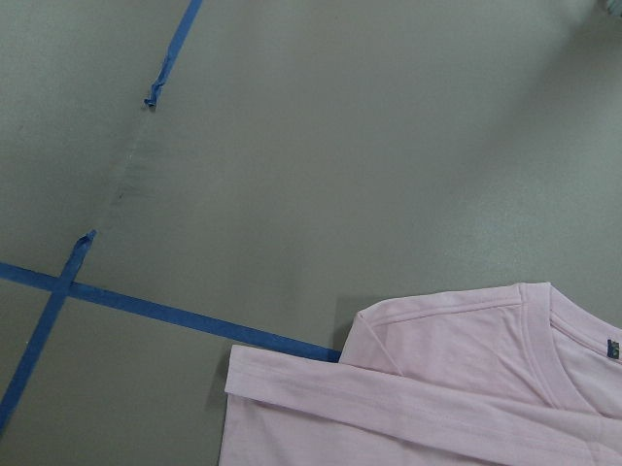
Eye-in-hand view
Question: Less than 5.2 inches from the camera: is that where the surface at [146, 169] is?
[A] Yes
[B] No
Answer: B

Question: In three-dimensional space, how far apart are the surface at [415, 151] and the surface at [161, 39]?
[A] 9.0 inches
[B] 4.4 inches
Answer: A

Question: How far apart are the surface at [444, 440] and the surface at [218, 245] in real space, point to point?
[A] 7.6 inches
[B] 4.0 inches
Answer: A

Question: Quick one: depth of the surface at [134, 247]?
[A] 34.8 inches
[B] 7.2 inches
[C] 12.2 inches
[D] 20.6 inches
Answer: C

Question: is the surface at [293, 183] further away than 7 inches from cam
[A] Yes
[B] No
Answer: A

Question: Guess how far the surface at [444, 440] is from the lens.
[A] 6.0 inches
[B] 11.1 inches
Answer: B

